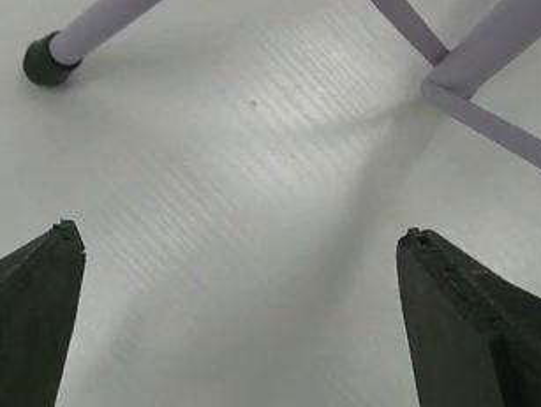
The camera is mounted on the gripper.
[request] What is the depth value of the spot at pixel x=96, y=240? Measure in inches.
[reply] 11 in
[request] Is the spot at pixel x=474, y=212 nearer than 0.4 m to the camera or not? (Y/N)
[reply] Y
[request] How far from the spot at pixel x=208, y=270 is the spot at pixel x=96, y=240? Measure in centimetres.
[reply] 5 cm
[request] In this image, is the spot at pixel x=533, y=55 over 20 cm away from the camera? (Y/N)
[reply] Y
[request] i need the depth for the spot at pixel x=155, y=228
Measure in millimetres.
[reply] 293 mm
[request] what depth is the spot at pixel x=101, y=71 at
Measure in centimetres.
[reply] 30 cm
